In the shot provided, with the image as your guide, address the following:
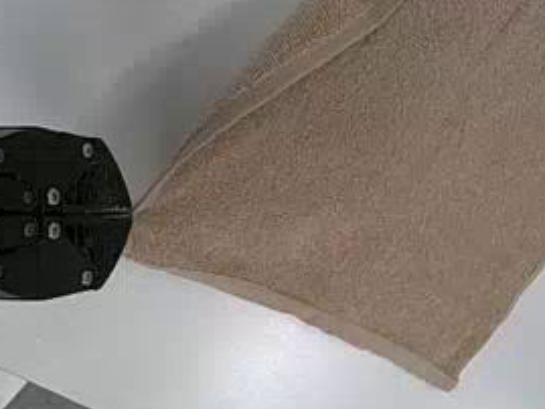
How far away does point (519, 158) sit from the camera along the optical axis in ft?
1.083

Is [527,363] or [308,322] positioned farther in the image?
[527,363]

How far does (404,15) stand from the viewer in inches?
10.93

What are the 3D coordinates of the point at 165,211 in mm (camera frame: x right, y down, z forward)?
(-67, 5, 275)

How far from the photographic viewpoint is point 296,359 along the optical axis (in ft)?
1.065

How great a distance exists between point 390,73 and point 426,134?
5.1cm

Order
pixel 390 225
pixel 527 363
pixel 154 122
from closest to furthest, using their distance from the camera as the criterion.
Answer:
pixel 154 122
pixel 390 225
pixel 527 363

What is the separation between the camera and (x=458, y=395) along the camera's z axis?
394 mm

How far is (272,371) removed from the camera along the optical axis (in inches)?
12.60

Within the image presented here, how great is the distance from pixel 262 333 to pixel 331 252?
75 millimetres

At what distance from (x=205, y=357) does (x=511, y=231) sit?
25.7 centimetres

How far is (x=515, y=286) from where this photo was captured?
36.9cm

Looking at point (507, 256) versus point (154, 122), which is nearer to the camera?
point (154, 122)

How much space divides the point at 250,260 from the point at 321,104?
11.2 centimetres

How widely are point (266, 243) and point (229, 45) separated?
0.126 meters

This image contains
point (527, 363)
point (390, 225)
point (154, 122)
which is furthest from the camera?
point (527, 363)

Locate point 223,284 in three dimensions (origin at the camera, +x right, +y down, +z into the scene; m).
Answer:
(-0.032, 0.053, 0.290)

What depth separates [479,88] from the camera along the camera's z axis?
303 millimetres

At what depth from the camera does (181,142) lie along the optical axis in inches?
10.69

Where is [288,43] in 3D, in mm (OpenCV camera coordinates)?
(10, -98, 269)

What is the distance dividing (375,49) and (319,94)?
0.150ft

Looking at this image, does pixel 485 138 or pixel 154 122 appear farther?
pixel 485 138

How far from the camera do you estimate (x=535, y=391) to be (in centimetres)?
42.8
